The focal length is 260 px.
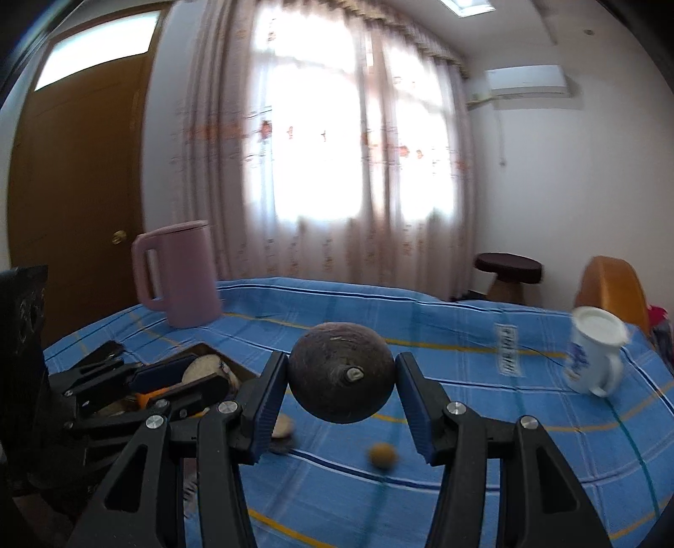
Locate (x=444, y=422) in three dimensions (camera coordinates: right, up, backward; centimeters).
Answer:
(3.4, -4.3, -7.1)

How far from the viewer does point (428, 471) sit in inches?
7.15

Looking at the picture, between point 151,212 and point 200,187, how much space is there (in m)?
0.262

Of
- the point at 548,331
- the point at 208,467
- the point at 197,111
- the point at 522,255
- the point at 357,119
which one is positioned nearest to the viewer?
the point at 208,467

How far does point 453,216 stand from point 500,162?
0.807m

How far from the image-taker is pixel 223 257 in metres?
1.072

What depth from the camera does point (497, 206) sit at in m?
2.031

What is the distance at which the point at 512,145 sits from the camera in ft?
5.636

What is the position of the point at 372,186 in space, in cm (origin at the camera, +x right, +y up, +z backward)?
(18.6, 59.9, -139.7)

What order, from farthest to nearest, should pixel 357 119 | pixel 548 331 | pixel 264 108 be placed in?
pixel 357 119
pixel 264 108
pixel 548 331

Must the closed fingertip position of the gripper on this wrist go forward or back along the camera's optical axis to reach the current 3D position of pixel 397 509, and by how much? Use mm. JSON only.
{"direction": "forward", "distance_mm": 20}

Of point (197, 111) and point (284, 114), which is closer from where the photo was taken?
point (197, 111)

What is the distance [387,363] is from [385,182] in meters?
1.561

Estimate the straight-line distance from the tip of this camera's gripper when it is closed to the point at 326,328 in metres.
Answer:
0.026

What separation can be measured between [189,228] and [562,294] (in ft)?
8.442

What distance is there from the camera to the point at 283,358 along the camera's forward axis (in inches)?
4.41

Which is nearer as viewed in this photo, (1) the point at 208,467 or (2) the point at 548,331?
(1) the point at 208,467

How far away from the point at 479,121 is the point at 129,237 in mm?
2909

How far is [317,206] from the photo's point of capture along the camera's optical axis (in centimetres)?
131.6

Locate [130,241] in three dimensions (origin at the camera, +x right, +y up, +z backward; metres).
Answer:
(-0.936, 0.219, -0.863)

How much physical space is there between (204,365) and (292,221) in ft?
3.874

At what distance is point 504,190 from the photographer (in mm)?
1929

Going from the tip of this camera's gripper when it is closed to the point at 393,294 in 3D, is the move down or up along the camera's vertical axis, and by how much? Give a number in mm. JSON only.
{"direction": "up", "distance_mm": 30}

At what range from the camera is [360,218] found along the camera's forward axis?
1460mm

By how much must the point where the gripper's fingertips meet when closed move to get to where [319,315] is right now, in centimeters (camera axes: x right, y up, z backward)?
(-3.9, -1.0, -34.4)

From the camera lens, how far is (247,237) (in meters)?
1.099

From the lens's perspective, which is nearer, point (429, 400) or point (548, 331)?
point (429, 400)
